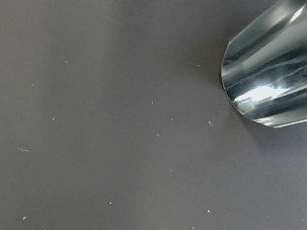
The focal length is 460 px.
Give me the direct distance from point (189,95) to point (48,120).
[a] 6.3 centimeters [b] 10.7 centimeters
b
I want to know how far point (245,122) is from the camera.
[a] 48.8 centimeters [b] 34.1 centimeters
b
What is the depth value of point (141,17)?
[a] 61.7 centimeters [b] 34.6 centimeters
b
